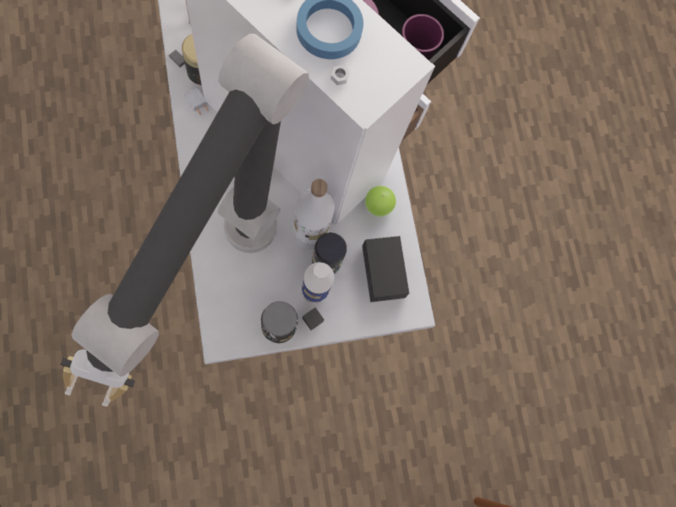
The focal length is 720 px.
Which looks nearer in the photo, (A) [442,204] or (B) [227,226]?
(B) [227,226]

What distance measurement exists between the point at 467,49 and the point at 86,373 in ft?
6.897

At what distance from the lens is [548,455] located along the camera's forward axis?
2426 mm

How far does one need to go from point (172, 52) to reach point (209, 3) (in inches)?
18.97

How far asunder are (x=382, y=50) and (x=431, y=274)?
1483 mm

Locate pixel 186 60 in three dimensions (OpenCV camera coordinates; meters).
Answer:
(-0.332, -0.422, 1.564)

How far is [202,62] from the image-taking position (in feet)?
4.779

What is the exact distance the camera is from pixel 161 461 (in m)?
2.303

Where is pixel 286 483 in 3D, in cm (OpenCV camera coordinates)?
(-16.9, 74.7, 232.2)

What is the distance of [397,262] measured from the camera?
1.537 m

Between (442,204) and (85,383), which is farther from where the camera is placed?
(442,204)

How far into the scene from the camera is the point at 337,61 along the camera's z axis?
44.51 inches

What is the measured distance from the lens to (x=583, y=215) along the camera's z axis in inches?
104.74

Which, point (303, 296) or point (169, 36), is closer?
point (303, 296)

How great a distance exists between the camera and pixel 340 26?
114.7 cm

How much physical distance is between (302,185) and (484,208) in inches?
48.72

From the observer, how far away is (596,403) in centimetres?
248.6

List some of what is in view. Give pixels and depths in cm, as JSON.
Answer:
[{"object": "bottle", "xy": [313, 215], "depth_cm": 137.9}, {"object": "can", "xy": [329, 250], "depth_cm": 145.7}, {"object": "box", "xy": [385, 269], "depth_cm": 153.0}]
